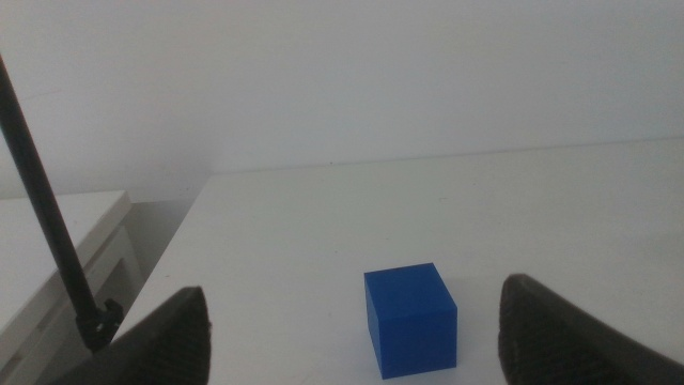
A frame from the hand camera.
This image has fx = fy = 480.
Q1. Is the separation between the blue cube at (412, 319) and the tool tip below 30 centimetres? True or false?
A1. true

